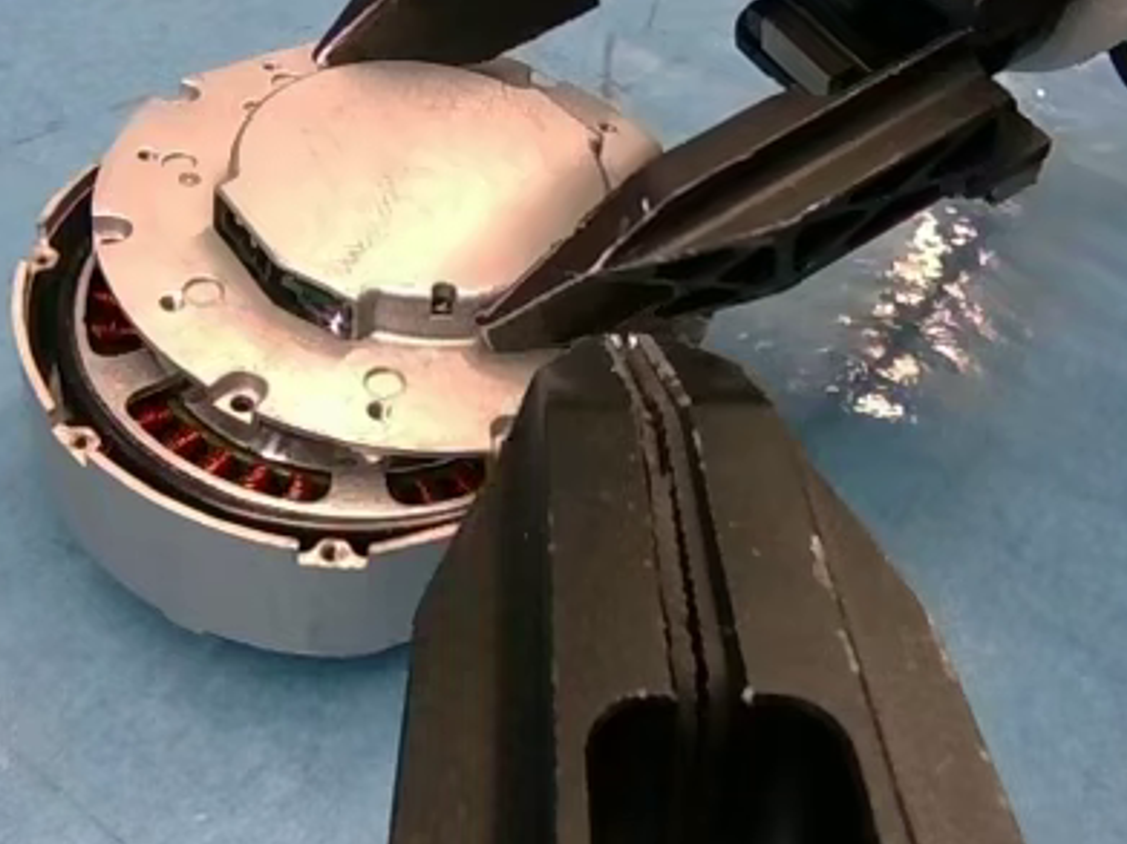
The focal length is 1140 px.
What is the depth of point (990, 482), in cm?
20.2
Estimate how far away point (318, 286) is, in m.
0.143
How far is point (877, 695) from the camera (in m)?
0.061
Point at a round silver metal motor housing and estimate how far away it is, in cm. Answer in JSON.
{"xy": [278, 401], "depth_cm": 13.8}
